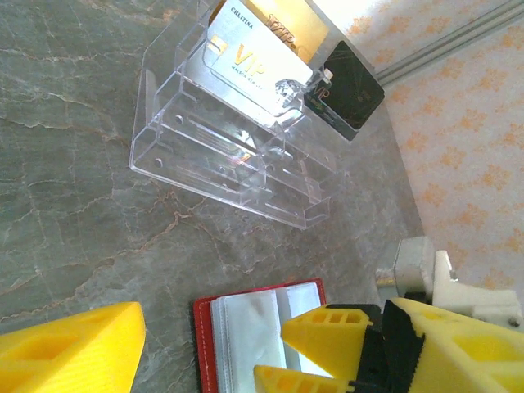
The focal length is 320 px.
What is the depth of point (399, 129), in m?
0.836
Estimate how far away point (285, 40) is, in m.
0.227
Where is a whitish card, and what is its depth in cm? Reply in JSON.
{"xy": [246, 61], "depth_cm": 21.4}
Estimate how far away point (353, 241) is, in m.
0.423
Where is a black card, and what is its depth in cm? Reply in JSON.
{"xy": [348, 78], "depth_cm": 27.5}
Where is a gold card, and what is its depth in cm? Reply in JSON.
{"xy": [282, 24], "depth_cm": 22.0}
